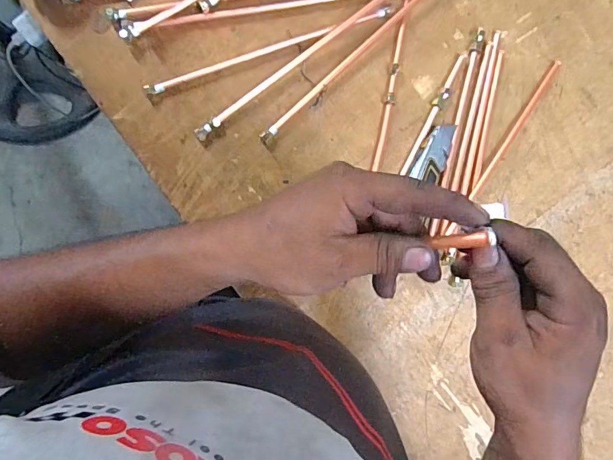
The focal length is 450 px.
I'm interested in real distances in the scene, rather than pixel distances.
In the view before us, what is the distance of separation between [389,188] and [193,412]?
0.148 meters

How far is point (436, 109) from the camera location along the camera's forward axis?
548 millimetres

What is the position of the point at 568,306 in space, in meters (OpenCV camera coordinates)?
(0.133, 0.039, 0.227)

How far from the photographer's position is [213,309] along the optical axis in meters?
0.378

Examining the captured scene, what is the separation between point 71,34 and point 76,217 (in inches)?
34.30

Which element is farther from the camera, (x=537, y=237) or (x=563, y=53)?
(x=563, y=53)

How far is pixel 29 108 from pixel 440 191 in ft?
4.280

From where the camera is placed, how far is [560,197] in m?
0.574

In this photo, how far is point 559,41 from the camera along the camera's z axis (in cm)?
56.6

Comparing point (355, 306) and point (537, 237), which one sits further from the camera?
point (355, 306)

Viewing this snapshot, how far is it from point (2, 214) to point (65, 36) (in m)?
0.934

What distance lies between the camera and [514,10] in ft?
1.840

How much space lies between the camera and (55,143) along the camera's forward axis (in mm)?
1227

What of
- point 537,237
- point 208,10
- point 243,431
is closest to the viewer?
point 243,431

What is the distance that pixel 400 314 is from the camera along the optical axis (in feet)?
1.821

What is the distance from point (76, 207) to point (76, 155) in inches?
5.65

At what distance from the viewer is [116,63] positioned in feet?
1.641

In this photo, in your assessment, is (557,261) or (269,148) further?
(269,148)

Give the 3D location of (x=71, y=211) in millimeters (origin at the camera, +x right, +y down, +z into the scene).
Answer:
(-654, -53, 1260)

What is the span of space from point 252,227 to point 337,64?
1.122ft

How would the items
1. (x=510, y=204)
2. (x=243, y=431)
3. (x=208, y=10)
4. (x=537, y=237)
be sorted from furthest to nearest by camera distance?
(x=510, y=204)
(x=208, y=10)
(x=537, y=237)
(x=243, y=431)

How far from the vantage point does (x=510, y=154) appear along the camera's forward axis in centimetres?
56.1

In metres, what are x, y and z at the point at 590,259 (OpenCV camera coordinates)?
(0.370, 0.038, 0.580)
